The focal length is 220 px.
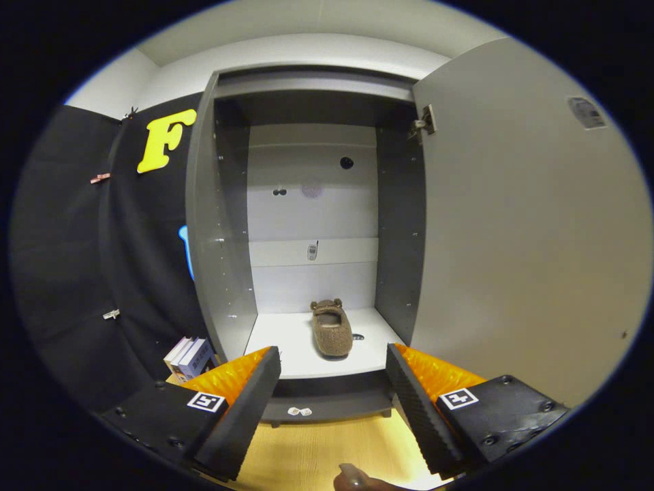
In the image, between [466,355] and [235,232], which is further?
[235,232]

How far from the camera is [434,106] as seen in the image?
0.846ft

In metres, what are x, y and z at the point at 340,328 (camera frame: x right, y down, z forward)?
(0.026, 0.180, 0.396)

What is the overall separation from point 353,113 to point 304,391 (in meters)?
0.780

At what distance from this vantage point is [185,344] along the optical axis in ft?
1.556

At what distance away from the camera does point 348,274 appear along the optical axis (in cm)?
59.6

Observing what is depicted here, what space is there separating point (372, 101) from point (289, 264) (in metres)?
0.477

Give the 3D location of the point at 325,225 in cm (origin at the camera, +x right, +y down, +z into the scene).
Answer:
(-0.5, -6.0, 57.6)

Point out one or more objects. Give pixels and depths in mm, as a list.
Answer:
- cabinet floor (282,341): 435 mm
- brown shoe (331,329): 395 mm

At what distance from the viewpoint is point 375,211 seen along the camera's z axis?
58.5 centimetres

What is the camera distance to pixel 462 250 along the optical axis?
24.8 cm

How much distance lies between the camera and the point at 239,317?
0.404 meters

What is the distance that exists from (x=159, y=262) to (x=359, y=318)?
736 millimetres

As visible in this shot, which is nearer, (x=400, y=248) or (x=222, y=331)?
(x=222, y=331)

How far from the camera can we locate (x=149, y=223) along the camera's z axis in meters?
0.642

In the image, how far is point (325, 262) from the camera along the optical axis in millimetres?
584

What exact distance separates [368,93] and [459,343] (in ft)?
1.535

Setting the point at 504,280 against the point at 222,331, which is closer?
the point at 504,280
